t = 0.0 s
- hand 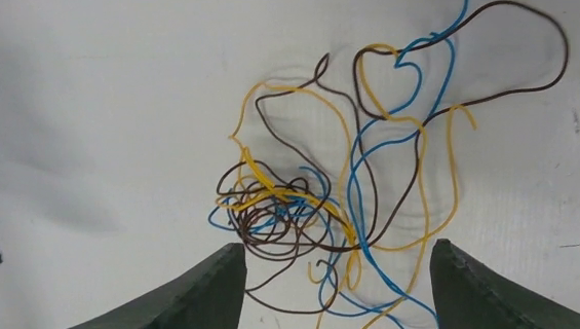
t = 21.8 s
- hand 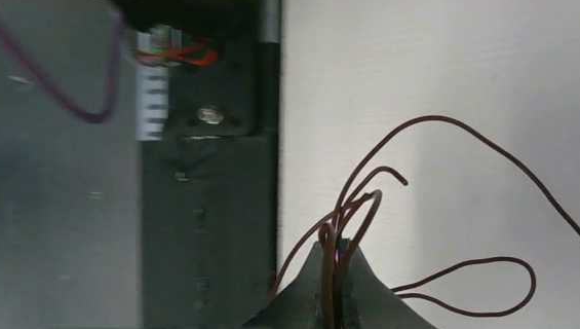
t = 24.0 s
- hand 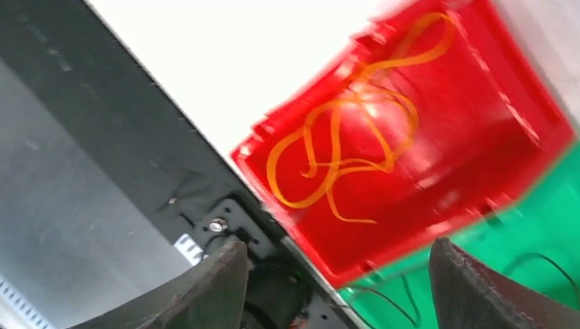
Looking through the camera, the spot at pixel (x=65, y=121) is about 48 cm away.
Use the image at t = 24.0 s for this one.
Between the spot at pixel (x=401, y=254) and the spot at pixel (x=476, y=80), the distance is 12 cm.
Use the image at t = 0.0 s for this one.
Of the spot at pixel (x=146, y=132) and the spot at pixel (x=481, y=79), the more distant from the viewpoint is the spot at pixel (x=146, y=132).
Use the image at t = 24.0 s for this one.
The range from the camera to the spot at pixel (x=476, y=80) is 28 cm.
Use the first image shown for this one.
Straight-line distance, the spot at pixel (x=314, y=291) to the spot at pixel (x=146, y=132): 19 cm.
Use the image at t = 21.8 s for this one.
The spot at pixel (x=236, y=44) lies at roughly 33 cm from the camera.
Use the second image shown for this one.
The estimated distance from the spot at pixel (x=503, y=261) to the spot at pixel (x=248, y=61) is 22 cm.
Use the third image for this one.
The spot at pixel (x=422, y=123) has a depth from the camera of 31 cm.
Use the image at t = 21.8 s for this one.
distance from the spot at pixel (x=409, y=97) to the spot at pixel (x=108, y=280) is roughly 30 cm
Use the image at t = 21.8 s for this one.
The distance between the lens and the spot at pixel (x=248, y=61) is 32 cm.
